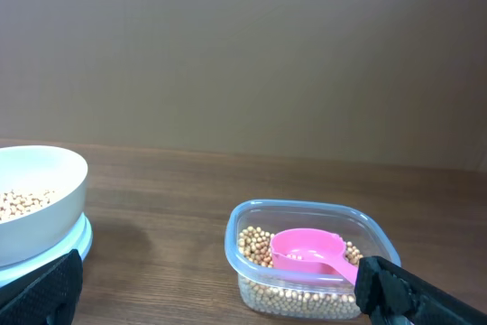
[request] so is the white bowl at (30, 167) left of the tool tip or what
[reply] Yes
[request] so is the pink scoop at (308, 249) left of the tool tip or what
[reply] No
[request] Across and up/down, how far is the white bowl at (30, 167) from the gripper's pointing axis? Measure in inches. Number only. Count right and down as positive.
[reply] [-9.7, 3.4]
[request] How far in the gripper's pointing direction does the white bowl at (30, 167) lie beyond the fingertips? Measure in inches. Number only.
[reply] 10.1
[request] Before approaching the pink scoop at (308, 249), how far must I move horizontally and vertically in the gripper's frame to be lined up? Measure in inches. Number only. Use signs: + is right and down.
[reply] [3.6, 5.9]
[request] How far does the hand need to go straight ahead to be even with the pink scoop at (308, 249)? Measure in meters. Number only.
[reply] 0.182
